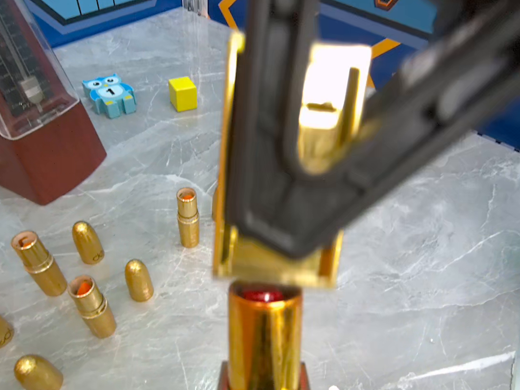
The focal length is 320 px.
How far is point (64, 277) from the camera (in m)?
0.269
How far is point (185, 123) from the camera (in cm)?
43.2
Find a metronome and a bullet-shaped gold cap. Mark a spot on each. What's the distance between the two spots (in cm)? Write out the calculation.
Metronome: pixel (17, 116), depth ≈ 27.7 cm
Bullet-shaped gold cap: pixel (87, 242), depth ≈ 27.1 cm
Gap across the image ≈ 11.9 cm
Depth gap = 27.7 − 27.1 = 0.6 cm
Total distance = √(gap across the image² + depth gap²) = √(11.9² + 0.6²) = 11.9 cm
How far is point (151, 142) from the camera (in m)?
0.399
